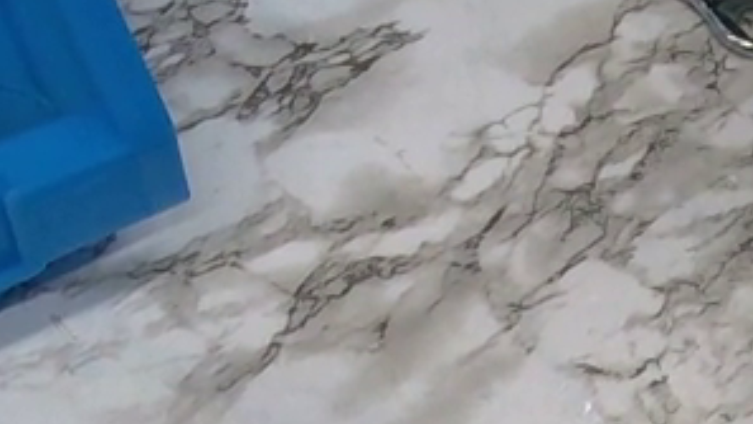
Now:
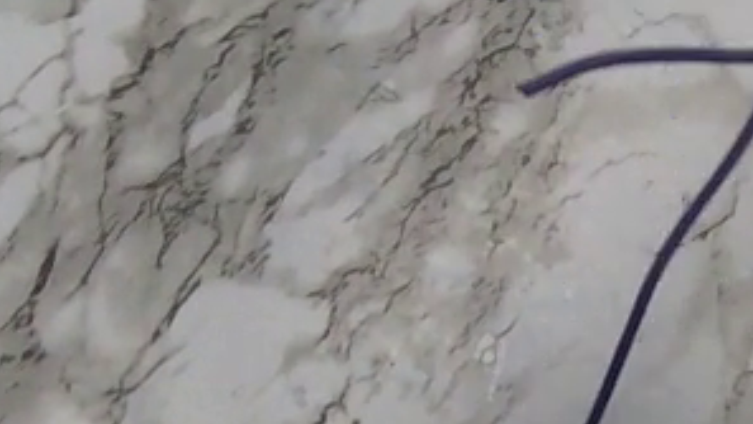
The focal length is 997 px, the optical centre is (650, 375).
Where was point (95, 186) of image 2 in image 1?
[536, 182]
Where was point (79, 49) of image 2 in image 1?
[548, 104]
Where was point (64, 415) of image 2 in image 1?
[481, 309]
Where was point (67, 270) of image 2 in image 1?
[506, 225]
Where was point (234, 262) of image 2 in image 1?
[610, 253]
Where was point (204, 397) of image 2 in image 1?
[570, 327]
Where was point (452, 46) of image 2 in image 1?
out of view
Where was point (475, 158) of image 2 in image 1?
out of view
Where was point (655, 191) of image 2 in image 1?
out of view
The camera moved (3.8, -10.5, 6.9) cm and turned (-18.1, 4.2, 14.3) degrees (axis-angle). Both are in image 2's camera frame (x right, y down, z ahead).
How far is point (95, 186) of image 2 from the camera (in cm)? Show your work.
Match in image 1: (536, 182)
Lens distortion: small
Corrected for the turn = (536, 182) rotated by (18.1, -4.2, -14.3) degrees = (350, -130)
Disparity in y = -130 - 186 = -316 px
Pixels from centre = -130 - 375 = -505 px
Depth = (focal length · move down - pixels from centre · move ahead) / disparity = (997 · (-10.5) - (-505) · 6.9) / (-316) = (-10468.5 - (-3484.5)) / (-316) = -6984 / (-316) = 22.1 cm
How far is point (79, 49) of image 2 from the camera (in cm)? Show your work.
Match in image 1: (548, 104)
Lens distortion: too large to triangulate
Depth ≈ 22.6 cm
